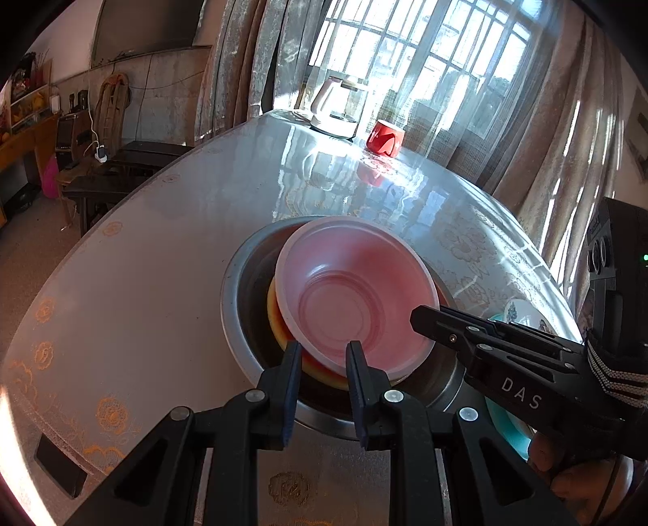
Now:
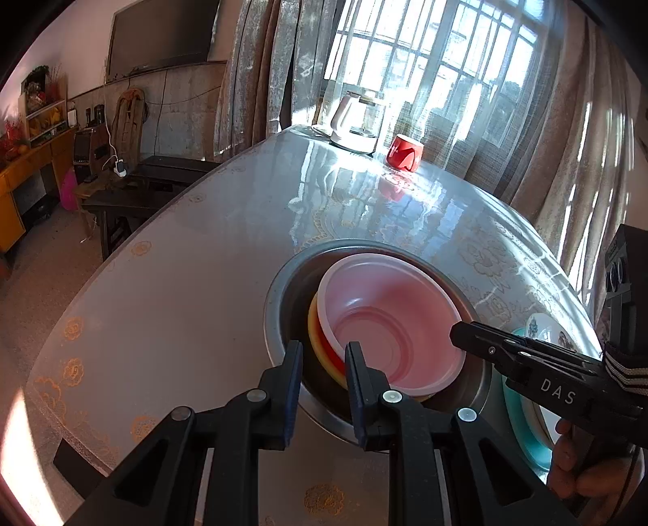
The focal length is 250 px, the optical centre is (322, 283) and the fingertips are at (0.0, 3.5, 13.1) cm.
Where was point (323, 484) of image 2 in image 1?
[287, 471]
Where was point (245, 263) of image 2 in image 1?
[216, 243]
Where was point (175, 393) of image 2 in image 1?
[139, 375]
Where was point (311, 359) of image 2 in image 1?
[268, 338]
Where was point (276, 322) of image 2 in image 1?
[233, 297]
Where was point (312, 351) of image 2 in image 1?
[270, 329]
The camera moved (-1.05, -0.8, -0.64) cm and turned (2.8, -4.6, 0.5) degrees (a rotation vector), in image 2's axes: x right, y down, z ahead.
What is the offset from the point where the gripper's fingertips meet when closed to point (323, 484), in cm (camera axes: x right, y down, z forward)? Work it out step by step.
In image 1: (287, 471)
Lens distortion: too large to triangulate
Depth ≈ 12.6 cm
Right of the camera ≈ 0.1 cm
Down from the camera ≈ 13.4 cm
From the fingertips = (right, down, depth) - fingertips = (0.1, 13.4, 12.6) - (0.0, 3.5, 13.1) = (0.1, 9.9, -0.5) cm
Between the fingers? no
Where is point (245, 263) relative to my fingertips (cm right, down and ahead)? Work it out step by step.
In image 1: (216, 243)
Lens distortion: small
Without the rotation = (216, 243) rotated by (-2.8, 4.6, -0.5) degrees = (239, 257)
Shift in x = 239 - 245 = -6 px, too small to triangulate
Depth ≈ 24.5 cm
Right of the camera ≈ -7.8 cm
Down from the camera ≈ -2.0 cm
From the fingertips = (right, down, depth) - fingertips = (-7.8, -2.0, 24.5) - (0.0, 3.5, 13.1) = (-7.8, -5.5, 11.4) cm
Between the fingers? no
